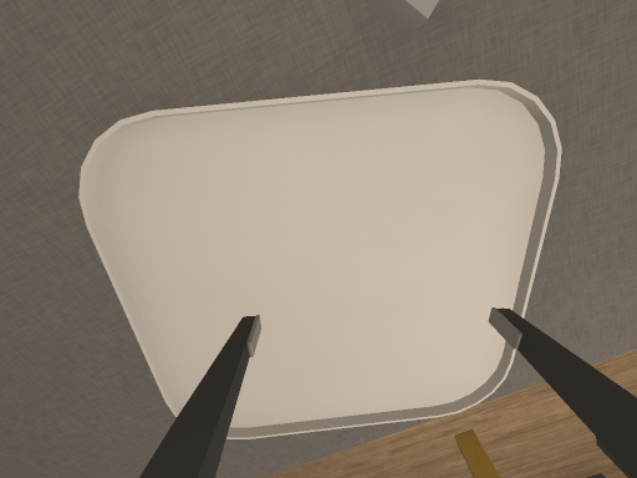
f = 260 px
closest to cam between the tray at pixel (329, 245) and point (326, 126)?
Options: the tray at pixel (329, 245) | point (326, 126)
point (326, 126)
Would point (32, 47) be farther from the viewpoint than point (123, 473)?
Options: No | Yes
No
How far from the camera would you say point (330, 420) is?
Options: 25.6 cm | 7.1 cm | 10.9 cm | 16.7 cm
25.6 cm
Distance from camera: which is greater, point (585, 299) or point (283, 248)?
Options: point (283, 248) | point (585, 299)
point (585, 299)
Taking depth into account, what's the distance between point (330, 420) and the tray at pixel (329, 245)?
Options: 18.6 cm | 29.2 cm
18.6 cm
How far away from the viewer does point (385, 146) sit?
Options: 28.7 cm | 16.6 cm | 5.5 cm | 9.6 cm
16.6 cm
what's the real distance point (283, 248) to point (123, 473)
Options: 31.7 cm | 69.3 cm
31.7 cm
